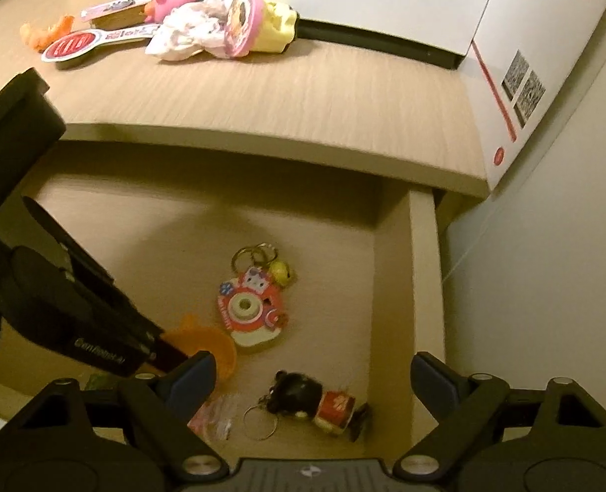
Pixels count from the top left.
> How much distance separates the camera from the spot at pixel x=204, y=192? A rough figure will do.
311 mm, roughly.
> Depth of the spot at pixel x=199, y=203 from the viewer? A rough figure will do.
Looks like 305 mm.
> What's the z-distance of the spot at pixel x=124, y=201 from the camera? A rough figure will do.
I'd estimate 298 mm.
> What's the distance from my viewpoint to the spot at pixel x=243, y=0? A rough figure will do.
219 mm or so.
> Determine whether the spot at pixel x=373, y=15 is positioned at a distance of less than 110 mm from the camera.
No.
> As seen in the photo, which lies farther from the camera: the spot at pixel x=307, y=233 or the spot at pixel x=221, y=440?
I think the spot at pixel x=307, y=233.
